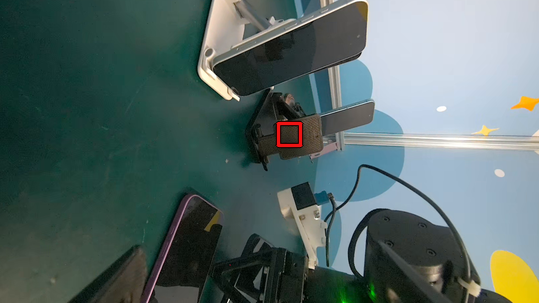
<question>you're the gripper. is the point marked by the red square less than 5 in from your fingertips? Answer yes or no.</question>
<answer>no</answer>
